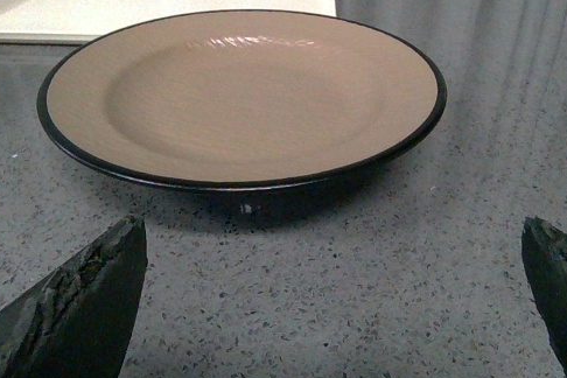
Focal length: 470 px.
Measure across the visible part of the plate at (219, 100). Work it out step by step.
True size ≈ 21.0 cm
Edge pixels: (37, 100), (445, 100)
Size in pixels = 445 − 37 = 408 px
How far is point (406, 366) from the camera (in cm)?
16.6
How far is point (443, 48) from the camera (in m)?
0.446
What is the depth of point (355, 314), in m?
0.185
